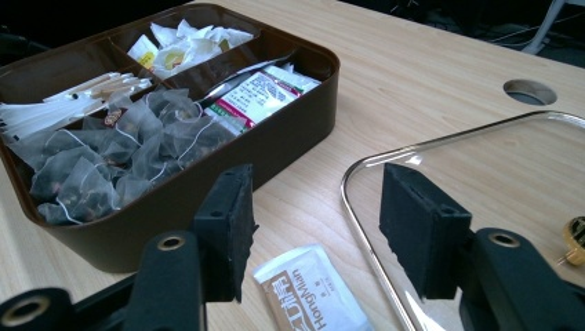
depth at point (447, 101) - 31.8 cm
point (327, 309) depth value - 17.8 cm
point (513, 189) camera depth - 23.7 cm
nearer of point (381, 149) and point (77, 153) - point (77, 153)
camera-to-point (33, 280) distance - 20.8 cm
